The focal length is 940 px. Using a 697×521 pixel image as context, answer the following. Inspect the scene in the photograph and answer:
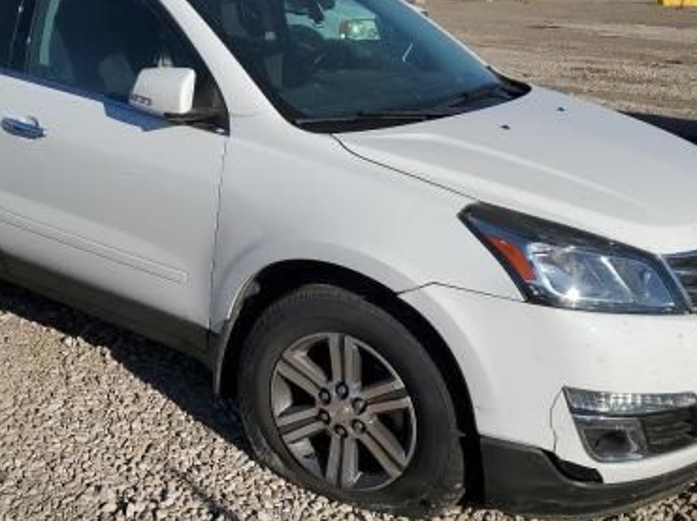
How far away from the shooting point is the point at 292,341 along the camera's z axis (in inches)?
125

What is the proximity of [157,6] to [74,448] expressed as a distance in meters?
1.71

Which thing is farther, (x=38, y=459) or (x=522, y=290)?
(x=38, y=459)

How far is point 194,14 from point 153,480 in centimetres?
171

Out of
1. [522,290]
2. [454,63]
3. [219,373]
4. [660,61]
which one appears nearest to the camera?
[522,290]

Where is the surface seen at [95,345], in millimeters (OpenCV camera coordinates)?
(-1206, 404, 4411)

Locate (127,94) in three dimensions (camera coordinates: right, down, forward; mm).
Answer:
(-846, -634, 3535)

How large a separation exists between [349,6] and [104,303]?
165 cm

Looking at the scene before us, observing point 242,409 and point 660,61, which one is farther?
point 660,61

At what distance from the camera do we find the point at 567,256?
281 centimetres

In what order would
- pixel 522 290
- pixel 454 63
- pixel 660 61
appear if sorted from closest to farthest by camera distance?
pixel 522 290, pixel 454 63, pixel 660 61

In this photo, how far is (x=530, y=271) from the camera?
2.78 meters

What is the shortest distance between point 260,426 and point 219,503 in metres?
0.30

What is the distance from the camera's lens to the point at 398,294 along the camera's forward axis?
2918 millimetres

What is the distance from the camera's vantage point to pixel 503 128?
349cm

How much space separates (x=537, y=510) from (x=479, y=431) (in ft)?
1.13

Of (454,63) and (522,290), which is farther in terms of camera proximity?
(454,63)

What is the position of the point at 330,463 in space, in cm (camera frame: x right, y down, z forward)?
(-6, 70, 325)

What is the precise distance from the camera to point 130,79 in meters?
3.57

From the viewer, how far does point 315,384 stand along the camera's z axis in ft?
10.5

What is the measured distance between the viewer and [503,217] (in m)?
2.86

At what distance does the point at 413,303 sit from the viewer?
9.50 feet

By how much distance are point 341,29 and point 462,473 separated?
6.29ft
